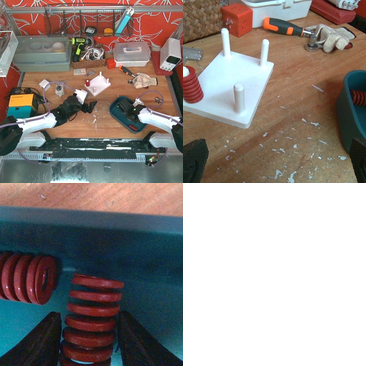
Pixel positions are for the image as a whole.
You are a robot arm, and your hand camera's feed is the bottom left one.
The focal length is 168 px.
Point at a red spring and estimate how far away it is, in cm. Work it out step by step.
Pixel: (93, 310)
Endpoints: (65, 319), (114, 327)
Apparent size = √((114 − 65)² + (327 − 319)²) = 50 px
True size ≈ 2.6 cm
Distance = focal length × true size / apparent size = 168 × 2.6 / 50 = 8.7 cm
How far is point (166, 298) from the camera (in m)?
0.105
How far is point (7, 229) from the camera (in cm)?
6.4
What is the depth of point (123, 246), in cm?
6.7
